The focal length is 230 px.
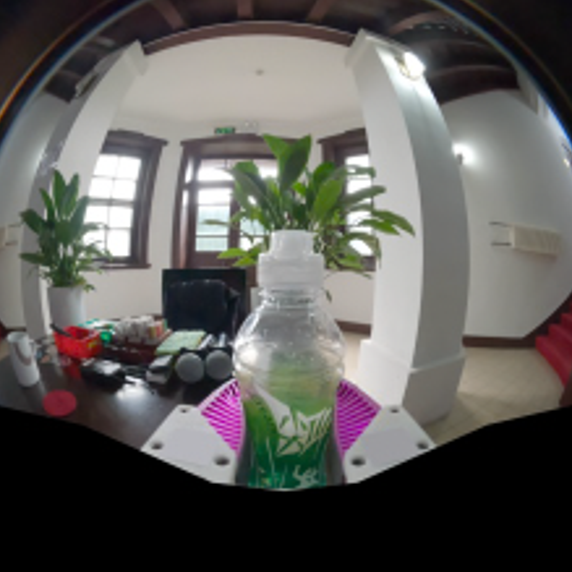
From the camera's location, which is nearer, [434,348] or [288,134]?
[434,348]

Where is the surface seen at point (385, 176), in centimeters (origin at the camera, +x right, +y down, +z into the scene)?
(56.5, -62.3, 110.2)

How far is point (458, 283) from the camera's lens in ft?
3.102

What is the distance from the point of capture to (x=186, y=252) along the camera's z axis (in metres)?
3.398

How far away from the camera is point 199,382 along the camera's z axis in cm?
37.7

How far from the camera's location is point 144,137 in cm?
244.0

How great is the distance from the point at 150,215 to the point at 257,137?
206.2 cm

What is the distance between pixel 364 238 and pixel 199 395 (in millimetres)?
470

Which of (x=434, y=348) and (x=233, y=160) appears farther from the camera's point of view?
(x=233, y=160)

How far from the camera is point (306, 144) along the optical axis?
1.316ft

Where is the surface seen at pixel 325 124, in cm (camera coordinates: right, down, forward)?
(65.4, -269.7, 305.5)

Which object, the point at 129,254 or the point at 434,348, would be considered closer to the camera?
the point at 434,348

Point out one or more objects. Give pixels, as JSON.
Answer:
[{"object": "clear plastic bottle", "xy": [288, 359]}]

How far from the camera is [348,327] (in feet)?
10.542

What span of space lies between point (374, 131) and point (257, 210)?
3.756 ft

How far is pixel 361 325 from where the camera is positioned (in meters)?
3.079

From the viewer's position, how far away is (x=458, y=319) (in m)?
0.978

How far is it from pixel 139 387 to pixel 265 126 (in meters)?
3.850
